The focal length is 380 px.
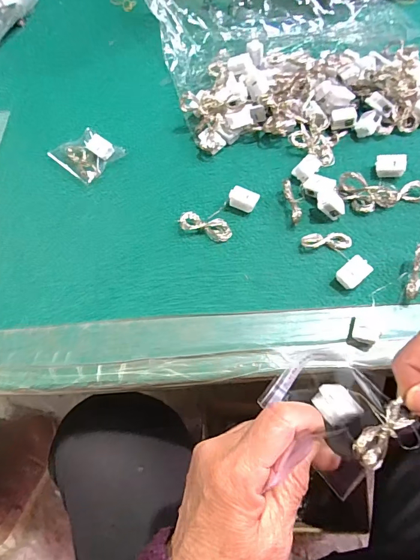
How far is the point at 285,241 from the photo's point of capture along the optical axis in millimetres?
370

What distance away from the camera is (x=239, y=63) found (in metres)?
0.447

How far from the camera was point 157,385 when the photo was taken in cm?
31.9

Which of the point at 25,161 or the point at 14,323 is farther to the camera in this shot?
the point at 25,161

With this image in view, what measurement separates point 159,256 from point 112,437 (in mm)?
186

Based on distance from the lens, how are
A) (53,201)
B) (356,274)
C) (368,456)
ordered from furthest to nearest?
(53,201) → (356,274) → (368,456)

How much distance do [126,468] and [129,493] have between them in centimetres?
2.2

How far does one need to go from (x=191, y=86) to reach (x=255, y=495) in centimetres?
45.4

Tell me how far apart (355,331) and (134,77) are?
424mm

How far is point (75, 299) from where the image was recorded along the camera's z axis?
0.362m

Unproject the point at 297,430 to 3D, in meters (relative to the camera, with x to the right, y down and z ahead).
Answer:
(0.047, 0.081, 0.205)

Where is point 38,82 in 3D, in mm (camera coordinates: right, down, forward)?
(-228, -264, 507)

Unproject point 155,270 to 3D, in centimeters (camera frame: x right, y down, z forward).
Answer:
(-5.3, -1.0, 36.7)

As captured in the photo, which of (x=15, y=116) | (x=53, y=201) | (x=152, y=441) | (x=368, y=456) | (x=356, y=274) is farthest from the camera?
(x=15, y=116)

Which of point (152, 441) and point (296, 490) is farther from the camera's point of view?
point (152, 441)

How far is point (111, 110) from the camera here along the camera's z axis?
475 millimetres

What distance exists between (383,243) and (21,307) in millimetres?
347

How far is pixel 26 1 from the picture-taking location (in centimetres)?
57.1

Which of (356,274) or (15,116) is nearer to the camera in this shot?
(356,274)

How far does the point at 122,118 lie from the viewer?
465 millimetres

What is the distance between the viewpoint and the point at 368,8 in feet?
1.618

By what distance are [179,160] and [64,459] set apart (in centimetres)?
34.2

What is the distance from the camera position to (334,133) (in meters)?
0.423
